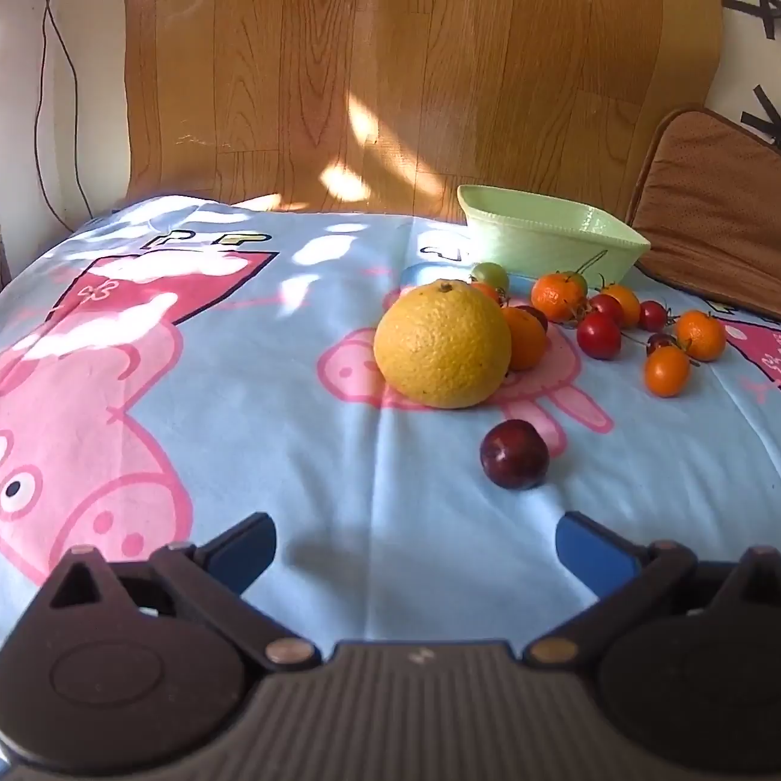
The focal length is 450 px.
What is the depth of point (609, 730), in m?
0.042
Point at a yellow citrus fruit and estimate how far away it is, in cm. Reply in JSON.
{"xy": [442, 340], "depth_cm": 19.8}
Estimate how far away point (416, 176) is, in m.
0.512
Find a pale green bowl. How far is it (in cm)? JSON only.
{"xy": [536, 234], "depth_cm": 33.9}
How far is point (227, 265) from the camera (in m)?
0.342
